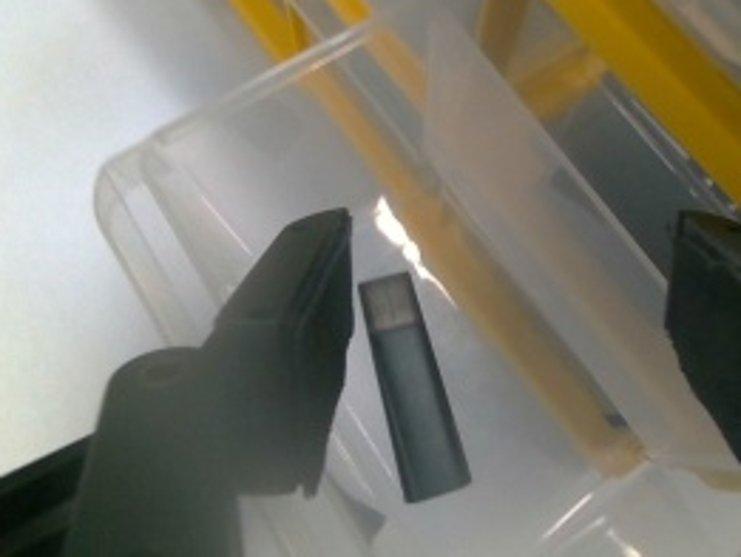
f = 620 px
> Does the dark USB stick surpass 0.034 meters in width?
no
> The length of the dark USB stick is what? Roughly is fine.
0.06 meters
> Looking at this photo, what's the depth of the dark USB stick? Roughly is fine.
0.17 meters
